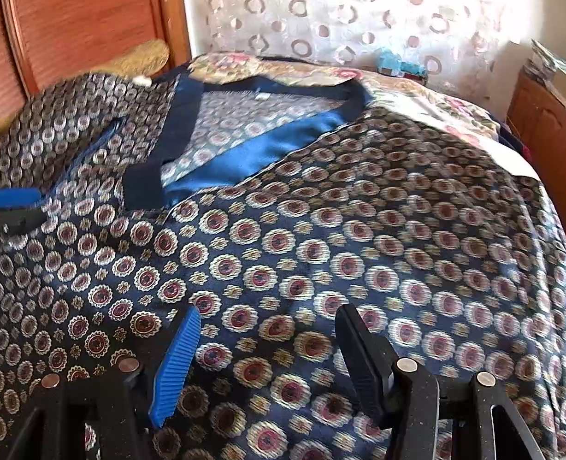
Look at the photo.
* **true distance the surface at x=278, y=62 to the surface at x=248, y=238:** 1299 mm.
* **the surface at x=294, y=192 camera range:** 192 mm.
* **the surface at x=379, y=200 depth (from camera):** 188 mm.
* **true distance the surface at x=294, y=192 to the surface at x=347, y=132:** 93 mm.
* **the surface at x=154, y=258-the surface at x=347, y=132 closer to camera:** The surface at x=154, y=258.
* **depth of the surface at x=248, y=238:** 166 mm.
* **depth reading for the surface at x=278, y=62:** 1189 mm.
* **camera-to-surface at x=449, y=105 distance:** 950 mm.
